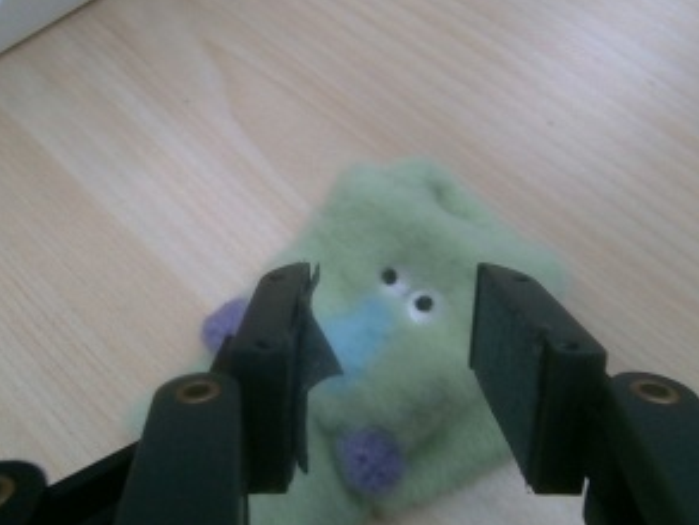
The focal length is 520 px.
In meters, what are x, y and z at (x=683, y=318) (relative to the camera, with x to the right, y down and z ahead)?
(0.100, 0.017, 0.155)

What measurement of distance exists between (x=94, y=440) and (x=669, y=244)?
17.9 cm

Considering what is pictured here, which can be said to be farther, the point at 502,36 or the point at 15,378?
the point at 502,36

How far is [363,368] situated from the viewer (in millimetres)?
129

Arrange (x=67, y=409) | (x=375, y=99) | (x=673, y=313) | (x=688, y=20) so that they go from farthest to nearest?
(x=688, y=20), (x=375, y=99), (x=673, y=313), (x=67, y=409)

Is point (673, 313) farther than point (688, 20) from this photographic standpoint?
No

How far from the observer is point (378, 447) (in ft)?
0.415

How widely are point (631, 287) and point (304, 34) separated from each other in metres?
0.144

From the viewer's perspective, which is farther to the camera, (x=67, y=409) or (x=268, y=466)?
(x=67, y=409)

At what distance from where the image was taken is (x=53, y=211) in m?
0.159

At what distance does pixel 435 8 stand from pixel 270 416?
0.187 meters

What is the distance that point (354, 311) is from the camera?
0.449 ft

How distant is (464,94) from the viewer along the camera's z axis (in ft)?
0.617

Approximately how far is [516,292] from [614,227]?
0.347 feet

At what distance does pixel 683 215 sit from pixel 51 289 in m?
0.199

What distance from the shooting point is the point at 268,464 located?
0.071 metres

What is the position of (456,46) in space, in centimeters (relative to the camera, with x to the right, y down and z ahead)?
(4.1, -8.2, 19.8)

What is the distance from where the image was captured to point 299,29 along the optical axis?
7.75 inches

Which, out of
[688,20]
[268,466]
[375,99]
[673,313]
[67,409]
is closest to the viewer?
[268,466]

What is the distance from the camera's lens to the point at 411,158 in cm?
17.4

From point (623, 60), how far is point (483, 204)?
9.2cm

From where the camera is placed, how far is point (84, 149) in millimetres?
169

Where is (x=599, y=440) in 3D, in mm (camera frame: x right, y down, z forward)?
(31, 22, 63)
